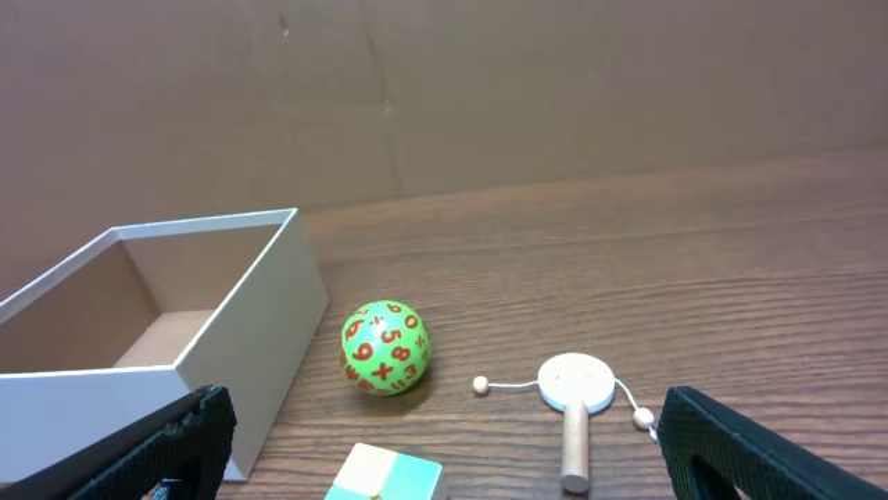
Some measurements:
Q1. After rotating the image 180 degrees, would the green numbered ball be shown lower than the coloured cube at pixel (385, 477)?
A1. Yes

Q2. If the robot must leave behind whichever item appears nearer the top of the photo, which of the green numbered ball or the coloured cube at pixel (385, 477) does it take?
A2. The coloured cube

